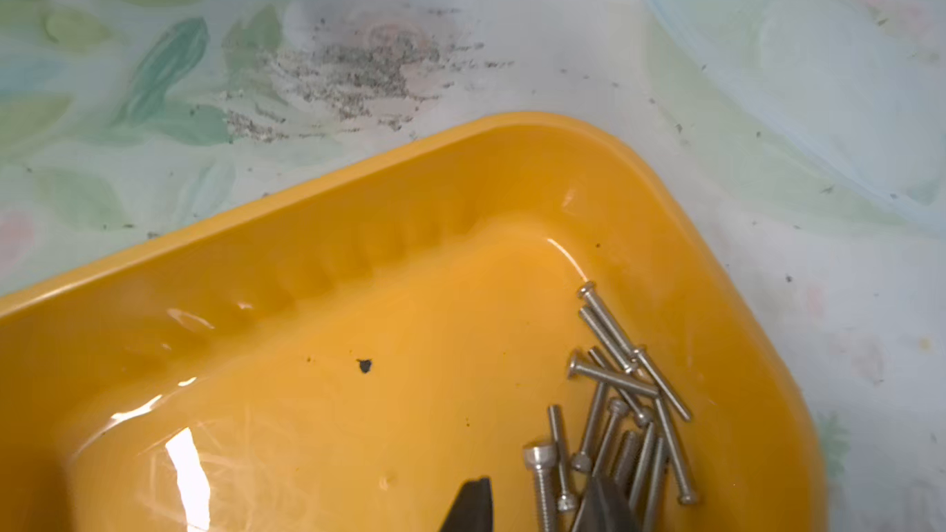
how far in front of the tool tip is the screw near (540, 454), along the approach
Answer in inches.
around 2.4 in
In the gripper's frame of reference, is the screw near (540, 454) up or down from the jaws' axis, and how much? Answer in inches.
down: 2.5 in
